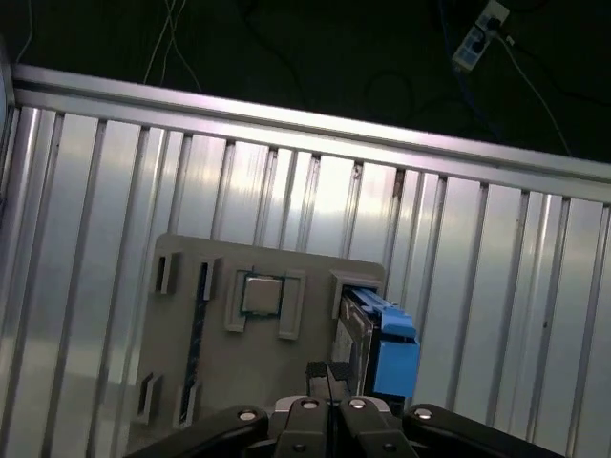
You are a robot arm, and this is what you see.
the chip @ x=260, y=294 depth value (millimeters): 329
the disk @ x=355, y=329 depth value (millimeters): 228
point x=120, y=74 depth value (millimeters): 1169
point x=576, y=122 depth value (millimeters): 1203
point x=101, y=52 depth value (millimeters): 1172
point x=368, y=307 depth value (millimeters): 220
